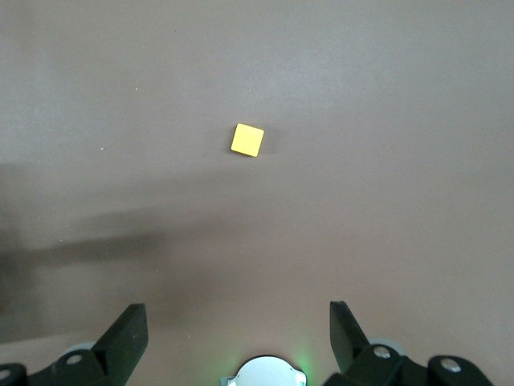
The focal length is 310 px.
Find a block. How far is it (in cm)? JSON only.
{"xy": [246, 140], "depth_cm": 58.7}
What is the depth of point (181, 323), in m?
0.711
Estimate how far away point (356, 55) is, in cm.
58.8
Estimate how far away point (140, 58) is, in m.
0.581
